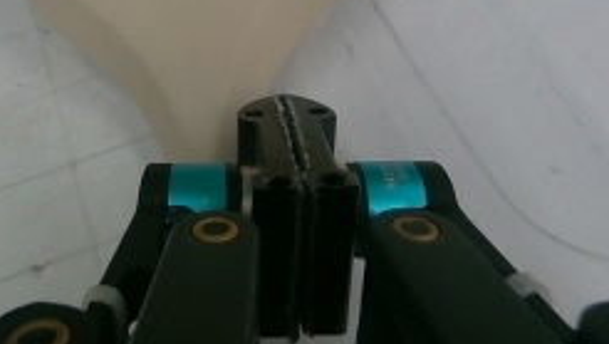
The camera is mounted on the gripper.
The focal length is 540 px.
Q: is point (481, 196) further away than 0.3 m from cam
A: no
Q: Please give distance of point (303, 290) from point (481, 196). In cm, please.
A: 4.8 cm
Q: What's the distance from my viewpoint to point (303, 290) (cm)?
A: 8.2 cm
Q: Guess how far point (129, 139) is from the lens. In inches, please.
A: 4.3 in
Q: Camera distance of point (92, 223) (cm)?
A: 10.4 cm
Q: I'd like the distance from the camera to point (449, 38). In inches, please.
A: 4.9 in
